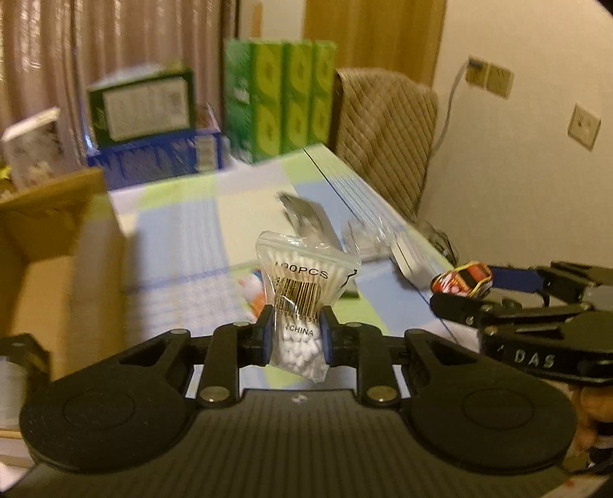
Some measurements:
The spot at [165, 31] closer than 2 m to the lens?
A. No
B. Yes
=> B
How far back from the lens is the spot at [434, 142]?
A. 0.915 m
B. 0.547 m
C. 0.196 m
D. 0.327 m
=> A
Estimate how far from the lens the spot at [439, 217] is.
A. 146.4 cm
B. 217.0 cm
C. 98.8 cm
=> C
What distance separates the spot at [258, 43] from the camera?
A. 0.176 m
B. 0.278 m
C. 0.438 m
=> C
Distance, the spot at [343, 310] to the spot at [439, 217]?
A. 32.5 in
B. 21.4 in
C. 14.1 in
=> A
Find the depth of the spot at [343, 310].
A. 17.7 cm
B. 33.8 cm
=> B
